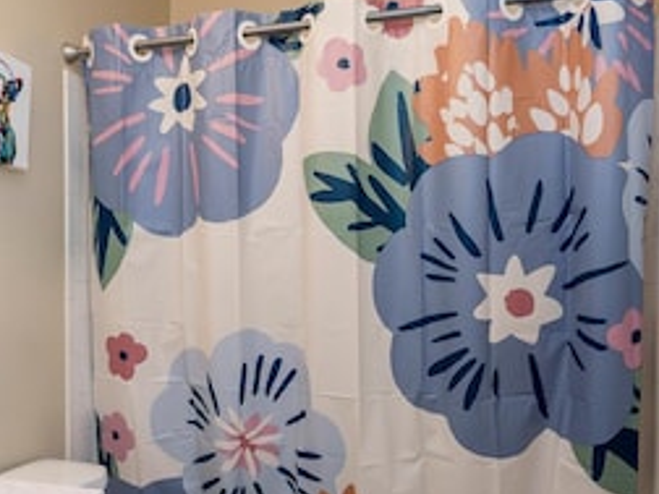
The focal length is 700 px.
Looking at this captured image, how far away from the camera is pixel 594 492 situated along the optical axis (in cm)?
167

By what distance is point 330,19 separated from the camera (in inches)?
73.8

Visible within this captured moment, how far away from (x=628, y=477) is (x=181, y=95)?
1.45 metres

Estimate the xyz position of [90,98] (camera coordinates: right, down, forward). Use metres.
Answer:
(-0.69, -0.42, 1.98)

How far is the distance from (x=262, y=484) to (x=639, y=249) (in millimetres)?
1049

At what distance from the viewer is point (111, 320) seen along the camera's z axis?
191 centimetres

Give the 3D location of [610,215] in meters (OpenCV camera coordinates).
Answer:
(0.60, -0.05, 1.73)

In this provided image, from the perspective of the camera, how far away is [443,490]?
175cm

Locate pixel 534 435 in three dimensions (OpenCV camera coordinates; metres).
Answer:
(0.47, 0.46, 1.73)

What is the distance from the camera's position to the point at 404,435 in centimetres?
177

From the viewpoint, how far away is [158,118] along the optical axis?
6.36ft

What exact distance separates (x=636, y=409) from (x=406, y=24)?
1058mm

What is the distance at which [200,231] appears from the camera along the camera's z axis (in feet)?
6.22

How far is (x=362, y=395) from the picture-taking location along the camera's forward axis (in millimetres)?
1780

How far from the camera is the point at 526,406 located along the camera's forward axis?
1731mm

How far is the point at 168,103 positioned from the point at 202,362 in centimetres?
72

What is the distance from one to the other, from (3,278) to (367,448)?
1.02m

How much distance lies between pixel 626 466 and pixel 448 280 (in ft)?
1.89
